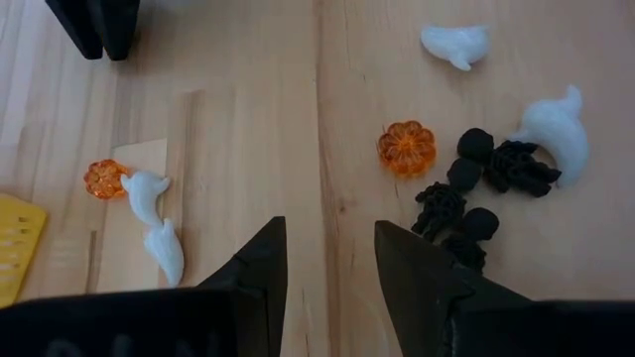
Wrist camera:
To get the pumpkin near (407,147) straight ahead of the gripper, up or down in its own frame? Up.
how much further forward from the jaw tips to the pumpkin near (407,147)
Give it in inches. Around 1.2 inches.
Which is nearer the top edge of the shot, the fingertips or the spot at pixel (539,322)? The fingertips.
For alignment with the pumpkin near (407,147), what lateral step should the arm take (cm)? Right 2.5 centimeters.
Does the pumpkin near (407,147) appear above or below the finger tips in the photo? Above.
